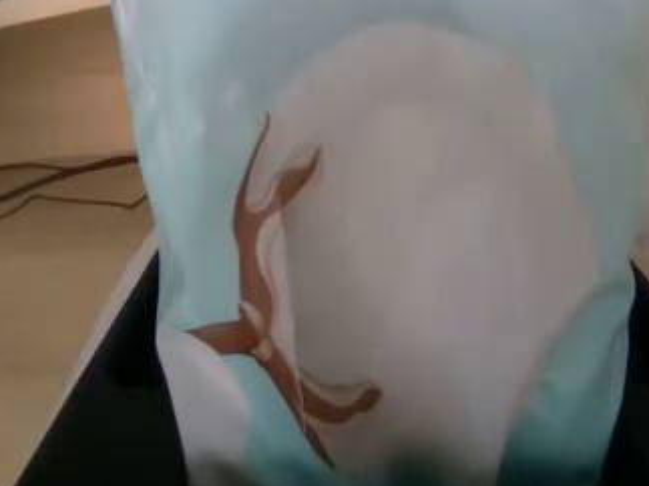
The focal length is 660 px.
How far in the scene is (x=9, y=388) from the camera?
34.2 cm

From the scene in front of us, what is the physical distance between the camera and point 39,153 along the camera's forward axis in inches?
24.76

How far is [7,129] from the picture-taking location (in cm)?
62.4

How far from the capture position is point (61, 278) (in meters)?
0.422

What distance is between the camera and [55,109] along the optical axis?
1.938 feet

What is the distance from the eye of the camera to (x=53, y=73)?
22.27 inches

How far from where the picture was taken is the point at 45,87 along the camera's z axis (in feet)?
1.895

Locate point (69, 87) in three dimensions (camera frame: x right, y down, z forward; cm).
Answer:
(-22.0, -13.5, 56.9)

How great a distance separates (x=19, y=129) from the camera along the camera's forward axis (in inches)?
24.35

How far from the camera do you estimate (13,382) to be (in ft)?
1.134

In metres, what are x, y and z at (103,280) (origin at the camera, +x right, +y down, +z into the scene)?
(-0.134, 0.022, 0.407)
